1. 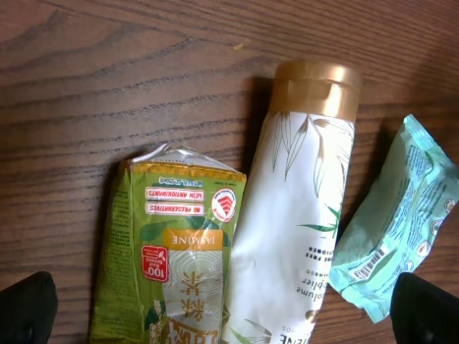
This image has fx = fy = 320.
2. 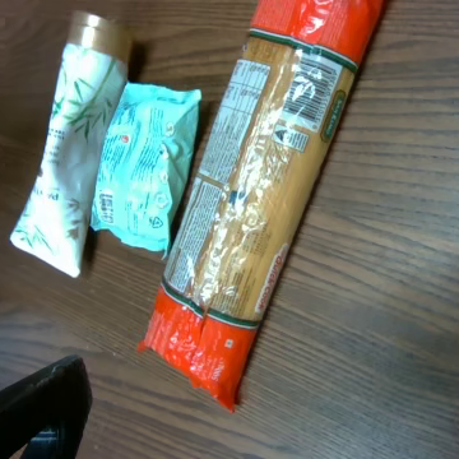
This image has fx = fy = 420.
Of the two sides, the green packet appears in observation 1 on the right.
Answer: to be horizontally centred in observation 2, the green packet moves right.
